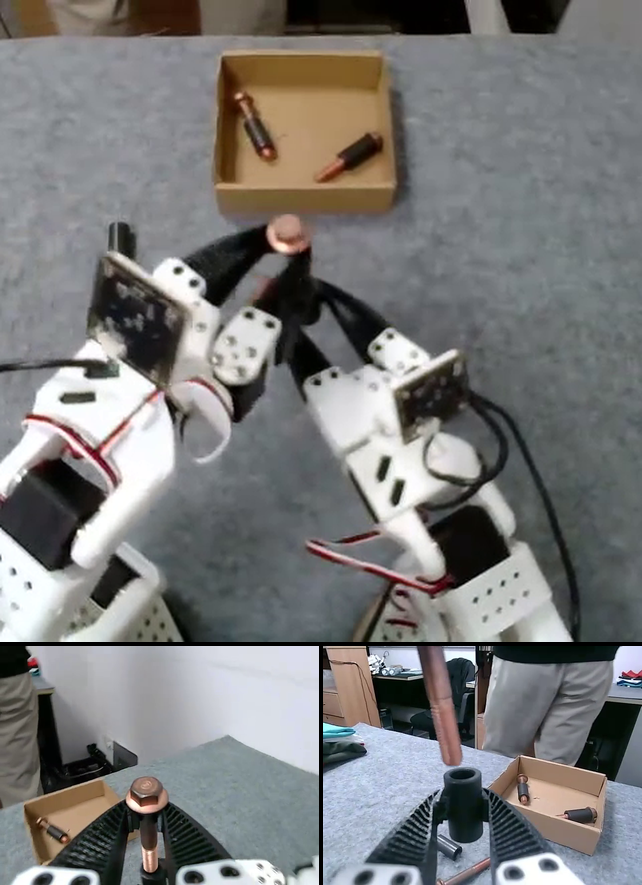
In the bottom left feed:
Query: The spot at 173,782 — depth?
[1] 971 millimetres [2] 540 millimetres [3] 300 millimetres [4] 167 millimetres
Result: [2] 540 millimetres
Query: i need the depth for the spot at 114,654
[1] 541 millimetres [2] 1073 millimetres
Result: [2] 1073 millimetres
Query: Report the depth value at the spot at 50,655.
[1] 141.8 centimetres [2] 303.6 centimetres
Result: [1] 141.8 centimetres
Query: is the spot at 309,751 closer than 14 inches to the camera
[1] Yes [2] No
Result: [2] No
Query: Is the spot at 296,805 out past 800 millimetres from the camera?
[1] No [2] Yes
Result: [1] No
